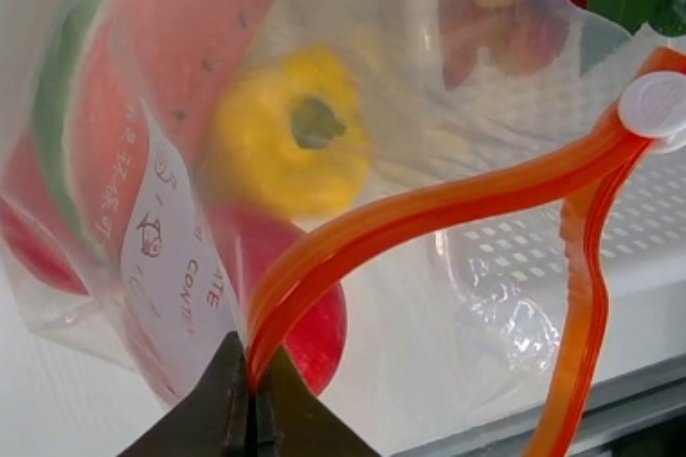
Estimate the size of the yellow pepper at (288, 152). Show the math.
Actual size ≈ 6.1 cm
Edges: (268, 66), (304, 218)
Size in pixels = √((304 − 268)² + (218 − 66)²) = 156 px
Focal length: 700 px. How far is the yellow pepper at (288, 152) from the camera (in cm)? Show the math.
Depth = focal length × actual size ÷ size in pixels = 700 × 6.1 ÷ 156 = 27.4 cm
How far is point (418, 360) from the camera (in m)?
0.443
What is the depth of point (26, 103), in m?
0.332
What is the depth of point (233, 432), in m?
0.092
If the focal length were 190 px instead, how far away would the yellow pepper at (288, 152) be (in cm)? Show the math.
Depth = focal length × actual size ÷ size in pixels = 190 × 6.1 ÷ 156 = 7.4 cm
